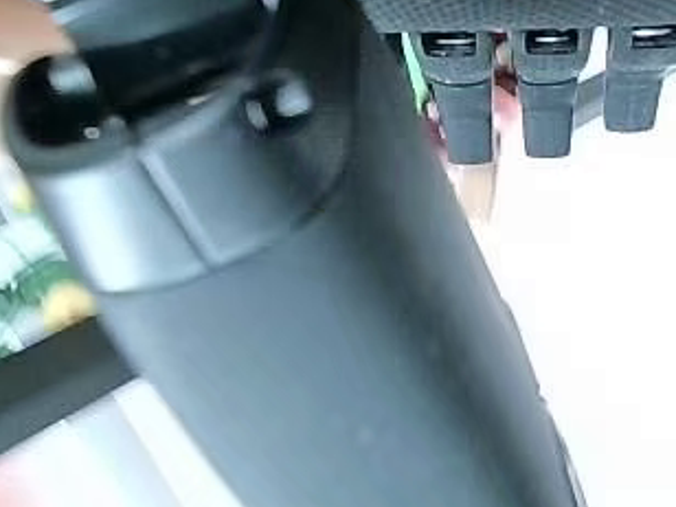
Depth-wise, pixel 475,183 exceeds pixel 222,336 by 202 millimeters.
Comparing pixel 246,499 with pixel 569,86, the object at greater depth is pixel 569,86.
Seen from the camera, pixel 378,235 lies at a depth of 66 millimeters.
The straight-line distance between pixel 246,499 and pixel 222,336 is 27 millimeters.
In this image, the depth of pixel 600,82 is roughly 239 millimeters.
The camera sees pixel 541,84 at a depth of 160 millimeters.
